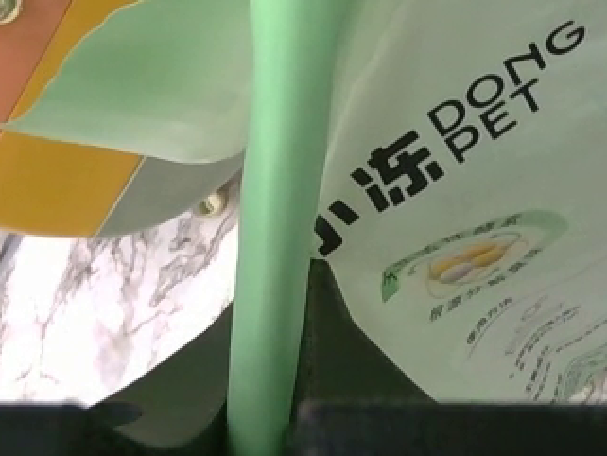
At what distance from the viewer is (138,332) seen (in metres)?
0.531

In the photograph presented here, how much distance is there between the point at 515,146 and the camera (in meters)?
0.157

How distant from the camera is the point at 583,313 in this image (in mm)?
239

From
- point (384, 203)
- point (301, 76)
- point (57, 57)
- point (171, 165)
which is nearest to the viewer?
point (301, 76)

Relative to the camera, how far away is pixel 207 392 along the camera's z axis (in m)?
0.083

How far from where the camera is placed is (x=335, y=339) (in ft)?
0.328

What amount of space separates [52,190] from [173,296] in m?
0.152

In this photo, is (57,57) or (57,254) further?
(57,254)

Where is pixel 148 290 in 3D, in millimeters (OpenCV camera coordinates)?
(-109, 43, 530)

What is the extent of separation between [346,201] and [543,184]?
0.050 m

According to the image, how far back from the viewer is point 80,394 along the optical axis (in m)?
0.559

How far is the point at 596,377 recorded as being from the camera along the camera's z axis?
1.080 feet

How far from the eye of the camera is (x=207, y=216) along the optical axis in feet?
1.658

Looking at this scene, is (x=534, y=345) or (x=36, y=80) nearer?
(x=534, y=345)

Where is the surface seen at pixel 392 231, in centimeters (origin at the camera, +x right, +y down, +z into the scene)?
(1.9, 0.1, 16.2)

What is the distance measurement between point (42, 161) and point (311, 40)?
12.22 inches

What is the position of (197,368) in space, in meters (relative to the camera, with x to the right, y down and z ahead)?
(-0.013, 0.017, 0.091)

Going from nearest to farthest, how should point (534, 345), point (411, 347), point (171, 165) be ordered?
point (411, 347) < point (534, 345) < point (171, 165)

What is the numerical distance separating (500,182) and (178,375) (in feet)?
0.322

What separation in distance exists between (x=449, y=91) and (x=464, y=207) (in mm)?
32

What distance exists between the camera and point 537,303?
21.7cm

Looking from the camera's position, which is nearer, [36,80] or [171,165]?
[36,80]

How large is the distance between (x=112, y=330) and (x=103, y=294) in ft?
0.098
